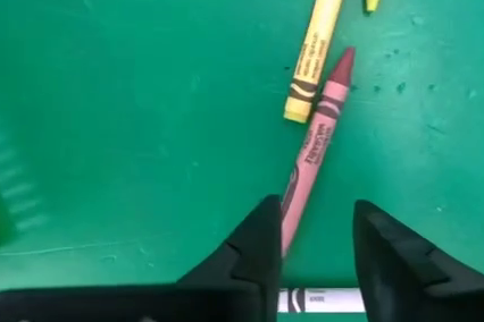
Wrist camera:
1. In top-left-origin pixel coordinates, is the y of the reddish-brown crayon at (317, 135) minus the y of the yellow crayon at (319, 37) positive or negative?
Positive.
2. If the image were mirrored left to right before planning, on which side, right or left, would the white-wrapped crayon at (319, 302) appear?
Left.
